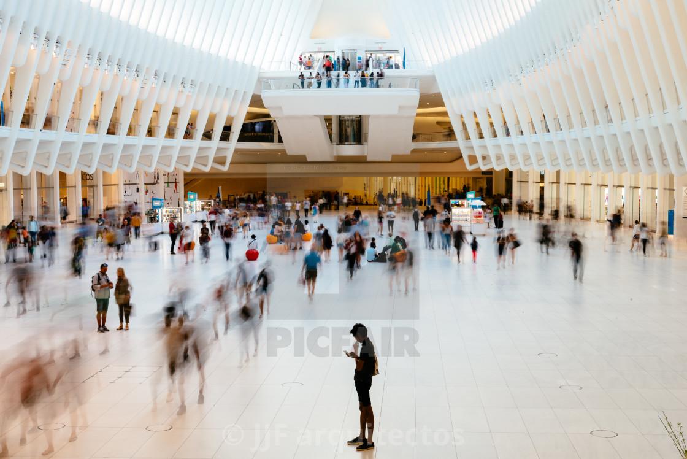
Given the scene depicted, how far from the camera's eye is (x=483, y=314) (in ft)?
44.2

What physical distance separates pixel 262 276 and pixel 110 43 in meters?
17.1

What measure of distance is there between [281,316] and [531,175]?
117 feet

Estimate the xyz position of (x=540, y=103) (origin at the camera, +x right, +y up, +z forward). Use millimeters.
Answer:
(9223, 5914, 33156)

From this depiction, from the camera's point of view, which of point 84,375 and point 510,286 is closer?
point 84,375

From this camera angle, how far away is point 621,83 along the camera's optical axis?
75.3 ft

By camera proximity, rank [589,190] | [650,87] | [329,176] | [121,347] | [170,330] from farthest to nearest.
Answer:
1. [329,176]
2. [589,190]
3. [650,87]
4. [121,347]
5. [170,330]

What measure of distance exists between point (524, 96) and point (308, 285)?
2028 cm

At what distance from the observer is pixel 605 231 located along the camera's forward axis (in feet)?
106

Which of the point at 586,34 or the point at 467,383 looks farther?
the point at 586,34

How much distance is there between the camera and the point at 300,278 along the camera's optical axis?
1642 cm

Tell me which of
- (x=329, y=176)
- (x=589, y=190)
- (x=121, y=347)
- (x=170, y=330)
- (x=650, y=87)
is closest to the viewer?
(x=170, y=330)

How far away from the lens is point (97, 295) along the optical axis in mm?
11664

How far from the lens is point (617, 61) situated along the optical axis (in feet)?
75.6

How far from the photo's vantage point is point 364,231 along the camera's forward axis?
26188 mm

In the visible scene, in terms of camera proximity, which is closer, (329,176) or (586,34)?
(586,34)

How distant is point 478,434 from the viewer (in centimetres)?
737

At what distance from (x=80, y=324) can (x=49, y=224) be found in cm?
1240

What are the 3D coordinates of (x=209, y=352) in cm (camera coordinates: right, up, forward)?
(-201, -184, 1060)

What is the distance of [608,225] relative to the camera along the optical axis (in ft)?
86.4

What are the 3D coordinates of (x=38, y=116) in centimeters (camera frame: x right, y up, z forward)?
(-1025, 379, 2380)

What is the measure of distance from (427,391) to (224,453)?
2884 millimetres

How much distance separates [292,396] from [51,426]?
2.72m
